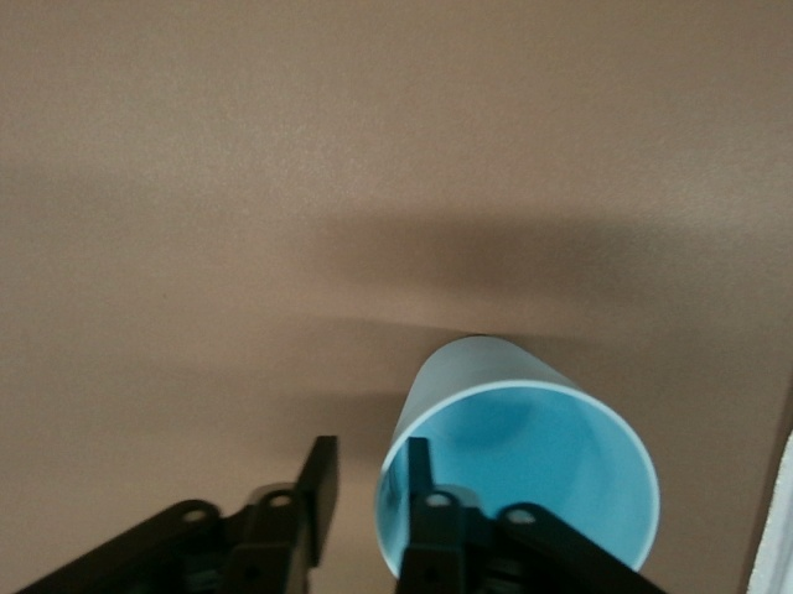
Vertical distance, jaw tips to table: 47 mm.
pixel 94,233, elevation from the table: 0 mm.
